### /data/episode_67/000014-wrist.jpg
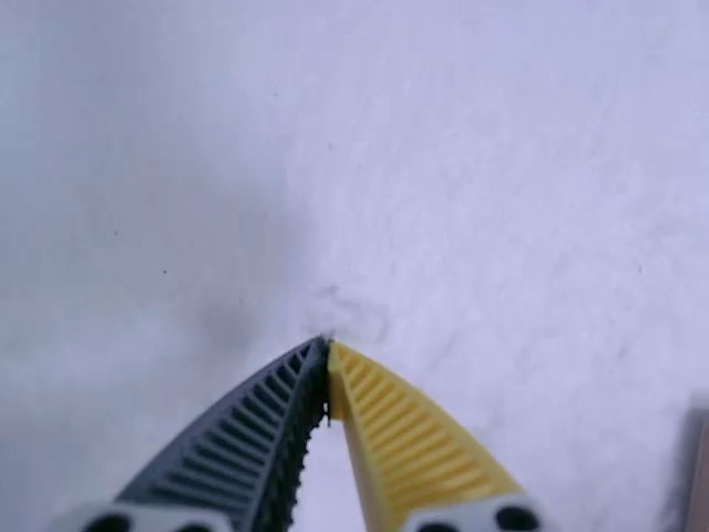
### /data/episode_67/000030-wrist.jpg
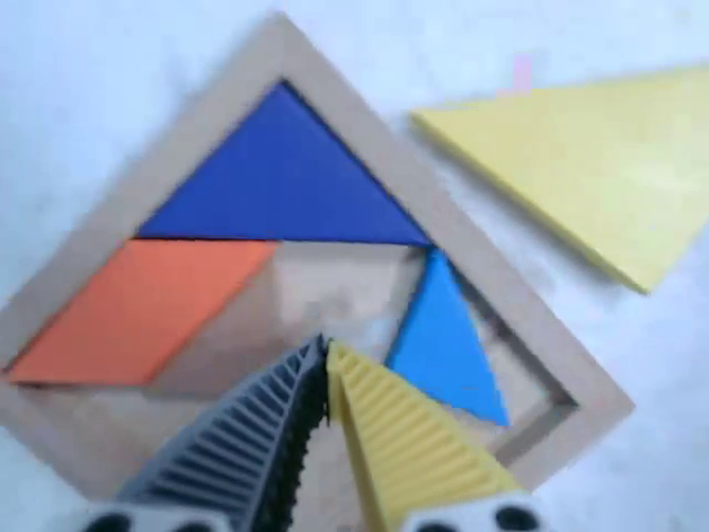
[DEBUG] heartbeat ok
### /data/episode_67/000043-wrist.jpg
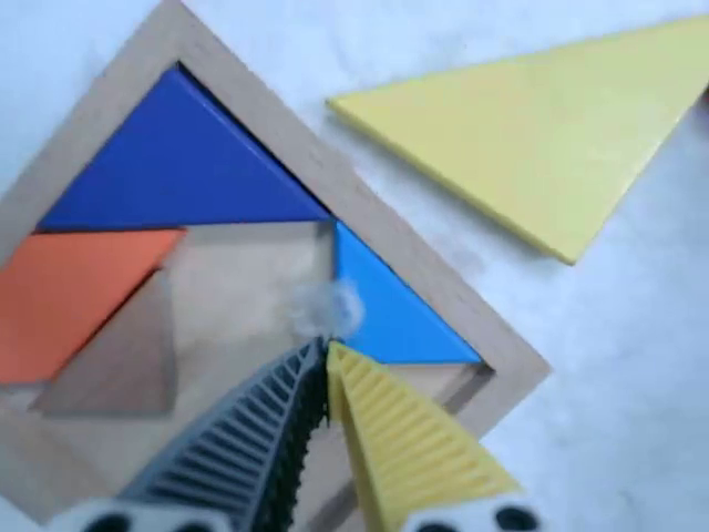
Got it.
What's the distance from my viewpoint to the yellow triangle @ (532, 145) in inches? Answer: 4.4
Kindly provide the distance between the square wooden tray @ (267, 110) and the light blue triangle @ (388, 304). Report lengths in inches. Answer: 2.0
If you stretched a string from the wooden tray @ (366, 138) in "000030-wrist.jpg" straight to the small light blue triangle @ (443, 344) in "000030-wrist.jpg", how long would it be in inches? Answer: 2.0
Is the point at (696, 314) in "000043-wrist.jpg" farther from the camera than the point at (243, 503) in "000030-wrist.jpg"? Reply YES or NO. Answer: YES
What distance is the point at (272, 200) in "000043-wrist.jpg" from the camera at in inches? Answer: 4.4
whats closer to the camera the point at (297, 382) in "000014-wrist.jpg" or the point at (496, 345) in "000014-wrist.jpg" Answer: point at (297, 382) in "000014-wrist.jpg"
